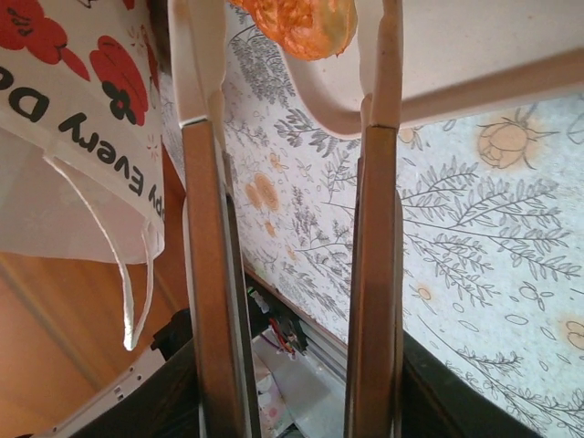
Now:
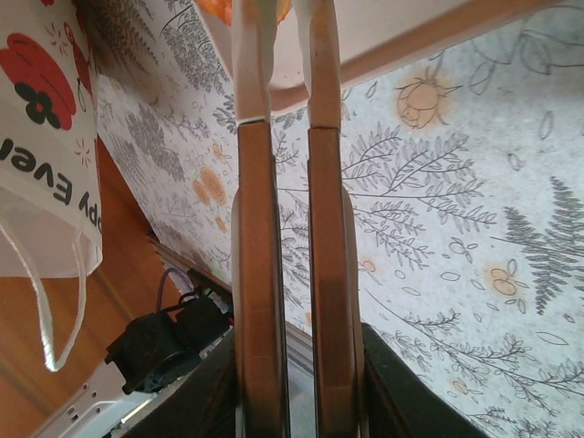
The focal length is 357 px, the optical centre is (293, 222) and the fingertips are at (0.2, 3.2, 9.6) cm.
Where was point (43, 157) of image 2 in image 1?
[122, 150]
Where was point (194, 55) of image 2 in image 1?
[261, 67]
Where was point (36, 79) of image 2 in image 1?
[118, 78]
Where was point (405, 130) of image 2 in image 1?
[484, 168]
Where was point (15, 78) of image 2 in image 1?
[103, 76]
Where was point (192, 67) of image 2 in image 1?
[258, 79]
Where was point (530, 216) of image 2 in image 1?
out of view
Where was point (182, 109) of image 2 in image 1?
[242, 116]
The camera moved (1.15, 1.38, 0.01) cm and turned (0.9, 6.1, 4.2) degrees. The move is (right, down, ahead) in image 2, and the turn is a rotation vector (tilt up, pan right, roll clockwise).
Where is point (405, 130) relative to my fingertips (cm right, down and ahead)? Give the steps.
Same point in image 1: (484, 168)
Lens distortion: small
Without the rotation = (484, 168) rotated by (-0.9, -6.1, -4.2) degrees = (433, 164)
Disparity in y = 164 − 130 = 34 px
Pixels from centre = 164 − 222 = -58 px
Depth = (focal length × move down − pixels from centre × move ahead) / disparity = (357 × 1.38 − (-58) × 0.01) / 34 = (492.66 − (-0.58)) / 34 = 493.24 / 34 = 14.5 cm
Right of the camera = (x − centre x) × depth / focal length = (405 − 293) × 14.5 / 357 = 4.5 cm
Down from the camera = (y − centre y) × depth / focal length = (130 − 222) × 14.5 / 357 = -3.7 cm
From the fingertips = (right, down, depth) − fingertips = (4.5, -3.7, 14.5) − (0.2, 3.2, 9.6) = (4.3, -6.9, 4.9) cm
Between the fingers? no
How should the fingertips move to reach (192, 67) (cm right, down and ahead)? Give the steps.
Same point in image 1: (258, 79)
Lens distortion: small
Without the rotation = (258, 79) rotated by (-0.9, -6.1, -4.2) degrees = (209, 87)
Disparity in y = 87 − 67 = 20 px
Pixels from centre = 87 − 222 = -135 px
Depth = (focal length × move down − pixels from centre × move ahead) / disparity = (357 × 1.38 − (-135) × 0.01) / 20 = (492.66 − (-1.35)) / 20 = 494.01 / 20 = 24.7 cm
Right of the camera = (x − centre x) × depth / focal length = (192 − 293) × 24.7 / 357 = -7.0 cm
Down from the camera = (y − centre y) × depth / focal length = (67 − 222) × 24.7 / 357 = -10.7 cm
From the fingertips = (right, down, depth) − fingertips = (-7.0, -10.7, 24.7) − (0.2, 3.2, 9.6) = (-7.2, -13.9, 15.1) cm
Between the fingers? no
